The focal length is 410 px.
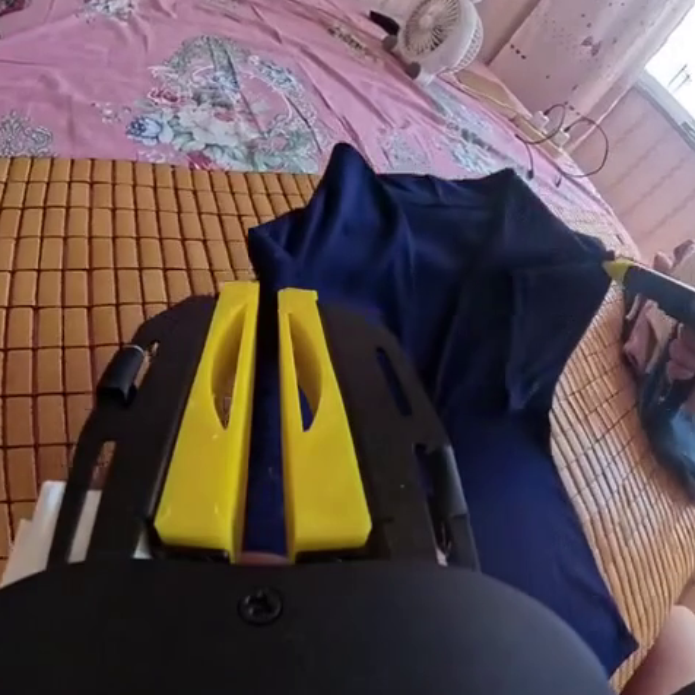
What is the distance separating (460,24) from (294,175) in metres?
0.703

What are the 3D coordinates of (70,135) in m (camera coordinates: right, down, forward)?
(-0.320, -0.243, 0.364)

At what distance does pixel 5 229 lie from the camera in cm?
28.1

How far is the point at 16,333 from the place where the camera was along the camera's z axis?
10.06 inches

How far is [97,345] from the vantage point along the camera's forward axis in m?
0.288

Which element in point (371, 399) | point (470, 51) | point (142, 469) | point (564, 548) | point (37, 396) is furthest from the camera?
point (470, 51)

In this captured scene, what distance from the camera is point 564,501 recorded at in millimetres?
452

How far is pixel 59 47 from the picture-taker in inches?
16.32

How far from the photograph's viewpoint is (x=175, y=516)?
0.206 ft

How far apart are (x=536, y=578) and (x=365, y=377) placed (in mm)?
434

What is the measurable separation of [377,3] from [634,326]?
1508 mm

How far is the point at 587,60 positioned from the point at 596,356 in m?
1.560

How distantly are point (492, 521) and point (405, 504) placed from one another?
14.81 inches

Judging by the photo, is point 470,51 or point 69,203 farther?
point 470,51

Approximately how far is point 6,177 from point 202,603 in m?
0.460

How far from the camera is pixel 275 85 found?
604 mm

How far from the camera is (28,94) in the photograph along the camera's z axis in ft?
1.162

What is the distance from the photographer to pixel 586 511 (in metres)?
0.471

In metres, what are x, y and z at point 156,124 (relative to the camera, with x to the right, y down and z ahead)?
(-0.240, -0.283, 0.436)

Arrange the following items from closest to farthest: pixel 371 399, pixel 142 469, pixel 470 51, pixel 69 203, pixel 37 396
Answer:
pixel 142 469
pixel 371 399
pixel 37 396
pixel 69 203
pixel 470 51

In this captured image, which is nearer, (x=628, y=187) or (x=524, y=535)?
(x=524, y=535)

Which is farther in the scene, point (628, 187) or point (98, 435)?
point (628, 187)

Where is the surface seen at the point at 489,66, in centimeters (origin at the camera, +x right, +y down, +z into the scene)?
(77.1, -135.3, 169.8)
